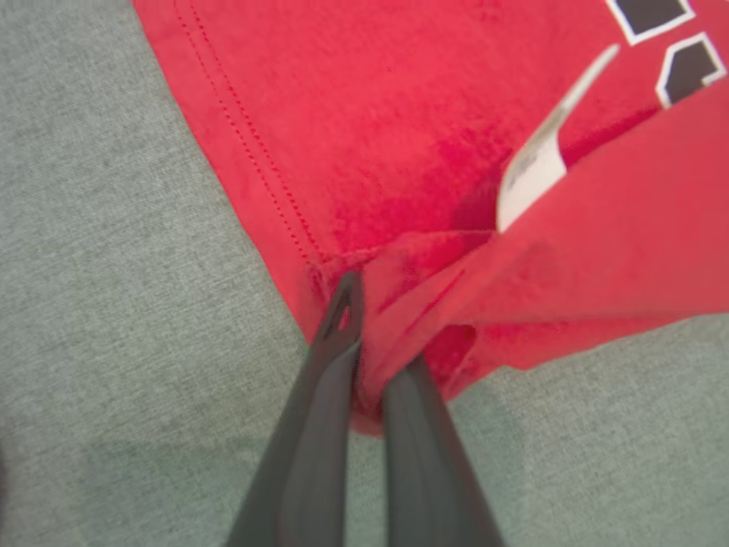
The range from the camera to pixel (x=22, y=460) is 11.0 centimeters.
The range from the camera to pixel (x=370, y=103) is 11.6 centimeters.
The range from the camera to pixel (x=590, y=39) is 12.2 centimeters.
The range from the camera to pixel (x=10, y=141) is 10.9 centimeters.
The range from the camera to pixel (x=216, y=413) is 11.5 centimeters.
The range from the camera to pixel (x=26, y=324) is 10.9 centimeters.
